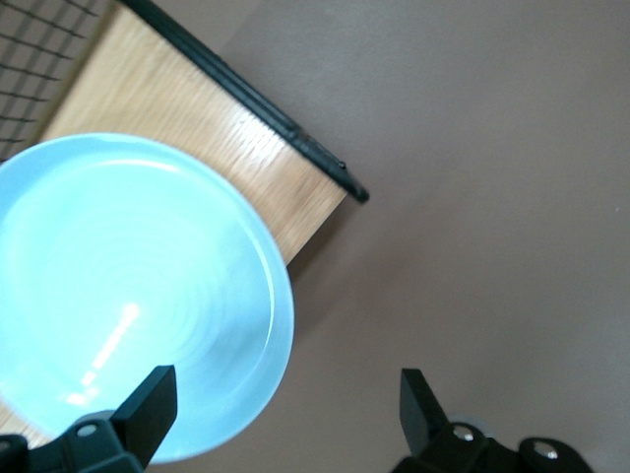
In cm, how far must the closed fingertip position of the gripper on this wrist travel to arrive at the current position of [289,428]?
29.9

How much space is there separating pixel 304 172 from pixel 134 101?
0.311ft

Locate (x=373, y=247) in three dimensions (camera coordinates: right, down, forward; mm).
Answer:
(55, 10, 372)

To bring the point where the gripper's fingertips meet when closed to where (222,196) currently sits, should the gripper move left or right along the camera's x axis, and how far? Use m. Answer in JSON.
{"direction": "left", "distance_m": 0.039}

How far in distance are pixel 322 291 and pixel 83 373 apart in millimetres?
216

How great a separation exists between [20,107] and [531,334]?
55.3cm

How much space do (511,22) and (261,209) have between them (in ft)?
0.93

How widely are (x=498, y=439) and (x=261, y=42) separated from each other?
0.47 m

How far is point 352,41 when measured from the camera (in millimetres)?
333

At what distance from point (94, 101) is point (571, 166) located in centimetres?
37.8

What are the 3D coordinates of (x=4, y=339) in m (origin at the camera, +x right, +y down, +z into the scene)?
(-0.180, 0.058, 0.217)

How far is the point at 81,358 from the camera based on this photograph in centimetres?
22.7

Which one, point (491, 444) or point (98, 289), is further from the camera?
point (98, 289)

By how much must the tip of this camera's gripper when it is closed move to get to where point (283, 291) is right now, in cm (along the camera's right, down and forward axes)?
(-0.8, -3.1, 4.2)

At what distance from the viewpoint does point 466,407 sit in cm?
40.4

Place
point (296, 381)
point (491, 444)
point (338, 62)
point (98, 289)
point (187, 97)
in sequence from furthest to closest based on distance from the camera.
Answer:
point (296, 381) > point (338, 62) > point (98, 289) > point (187, 97) > point (491, 444)

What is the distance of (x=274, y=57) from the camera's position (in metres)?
0.34

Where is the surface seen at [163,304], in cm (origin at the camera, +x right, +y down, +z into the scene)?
(-8.9, 3.8, 21.9)

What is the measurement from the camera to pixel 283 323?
210mm

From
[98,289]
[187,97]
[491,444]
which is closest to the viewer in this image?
[491,444]

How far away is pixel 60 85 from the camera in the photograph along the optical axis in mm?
194

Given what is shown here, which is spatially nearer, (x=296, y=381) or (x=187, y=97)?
(x=187, y=97)

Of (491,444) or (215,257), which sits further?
(215,257)

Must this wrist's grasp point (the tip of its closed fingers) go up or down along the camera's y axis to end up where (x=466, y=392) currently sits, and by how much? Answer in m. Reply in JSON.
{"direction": "down", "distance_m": 0.104}

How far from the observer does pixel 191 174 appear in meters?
0.20

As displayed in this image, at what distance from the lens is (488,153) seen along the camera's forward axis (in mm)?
347

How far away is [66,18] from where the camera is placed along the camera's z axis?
341mm
